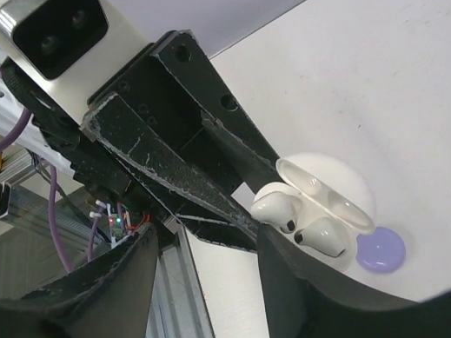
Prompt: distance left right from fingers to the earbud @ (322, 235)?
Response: Best guess: 46 mm right.

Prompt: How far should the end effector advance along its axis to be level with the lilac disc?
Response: I'd say 87 mm.

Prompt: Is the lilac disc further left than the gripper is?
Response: No.

